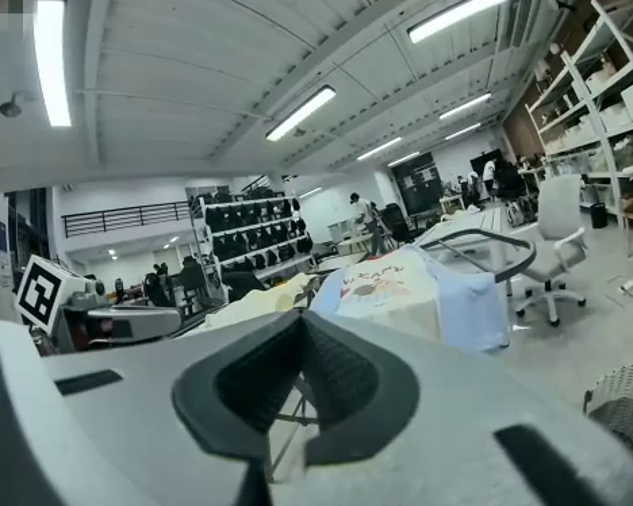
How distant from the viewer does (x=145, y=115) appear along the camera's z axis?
5.020ft

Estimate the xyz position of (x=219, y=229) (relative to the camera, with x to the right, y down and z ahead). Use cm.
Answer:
(-141.5, -31.2, 277.5)

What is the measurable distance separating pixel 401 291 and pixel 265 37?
2234 mm

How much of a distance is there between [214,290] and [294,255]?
5.124 ft

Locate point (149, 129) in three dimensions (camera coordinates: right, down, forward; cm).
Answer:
(-214.6, -148.5, 178.4)

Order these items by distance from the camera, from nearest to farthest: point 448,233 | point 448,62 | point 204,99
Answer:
point 448,233
point 204,99
point 448,62

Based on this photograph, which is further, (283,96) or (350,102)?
(350,102)

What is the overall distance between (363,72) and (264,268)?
3.35m

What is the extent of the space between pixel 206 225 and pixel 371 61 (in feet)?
10.45

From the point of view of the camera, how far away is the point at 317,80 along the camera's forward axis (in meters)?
2.01

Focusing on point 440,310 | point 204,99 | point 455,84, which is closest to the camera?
point 440,310

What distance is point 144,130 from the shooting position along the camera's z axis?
1.75 m

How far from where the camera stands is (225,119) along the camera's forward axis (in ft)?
7.38

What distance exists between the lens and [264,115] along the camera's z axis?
2.16 m

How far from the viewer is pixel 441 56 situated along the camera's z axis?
187.6 cm

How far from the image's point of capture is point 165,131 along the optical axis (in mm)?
1978

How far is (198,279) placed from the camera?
3255 mm

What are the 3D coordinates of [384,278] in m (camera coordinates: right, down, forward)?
(0.204, 0.078, 0.607)

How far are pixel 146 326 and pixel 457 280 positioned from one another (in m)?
0.50

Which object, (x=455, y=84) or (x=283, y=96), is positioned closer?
(x=283, y=96)

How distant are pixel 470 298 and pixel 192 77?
2.57 meters

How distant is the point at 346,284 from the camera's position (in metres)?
0.67

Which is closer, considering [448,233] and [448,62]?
[448,233]
